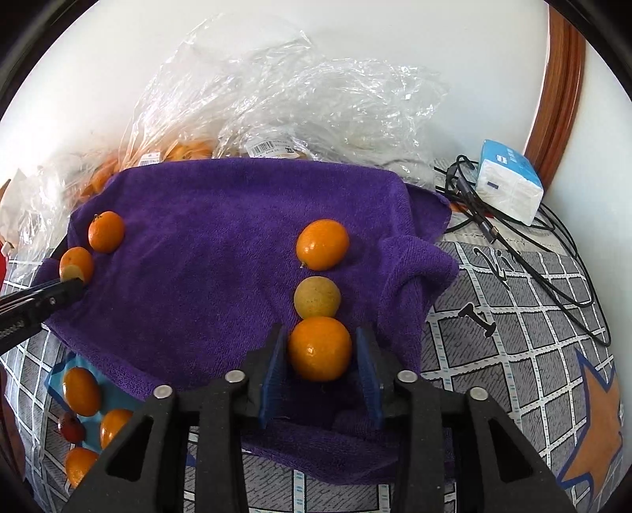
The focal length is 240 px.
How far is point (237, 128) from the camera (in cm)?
25.1
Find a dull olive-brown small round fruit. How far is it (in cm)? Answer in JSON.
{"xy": [316, 294], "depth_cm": 12.8}
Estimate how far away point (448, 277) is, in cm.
11.7
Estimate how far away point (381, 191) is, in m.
0.19
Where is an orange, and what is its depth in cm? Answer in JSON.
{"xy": [319, 348], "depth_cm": 10.3}
